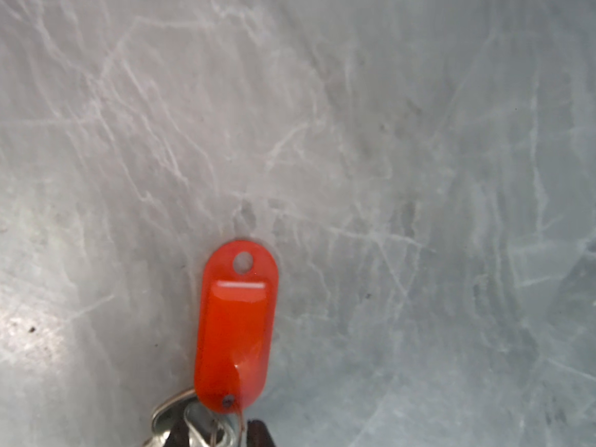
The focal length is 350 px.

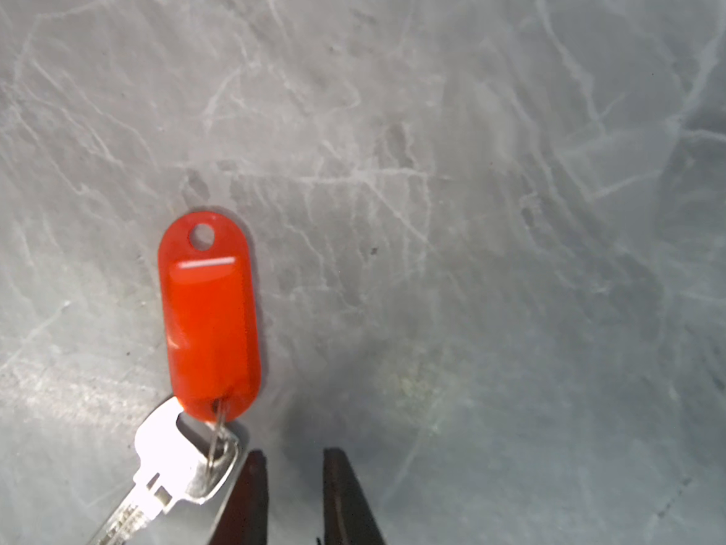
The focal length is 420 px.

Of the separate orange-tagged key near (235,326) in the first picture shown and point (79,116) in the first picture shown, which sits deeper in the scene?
the separate orange-tagged key near (235,326) in the first picture shown
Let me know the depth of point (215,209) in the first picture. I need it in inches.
3.6 inches
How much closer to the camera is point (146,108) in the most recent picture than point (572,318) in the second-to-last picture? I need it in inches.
2.4 inches
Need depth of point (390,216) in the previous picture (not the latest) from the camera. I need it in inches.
4.5 inches
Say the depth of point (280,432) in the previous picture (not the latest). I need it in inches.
4.4 inches
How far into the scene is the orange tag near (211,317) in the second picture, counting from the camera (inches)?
3.8 inches
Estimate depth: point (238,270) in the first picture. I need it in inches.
3.8 inches
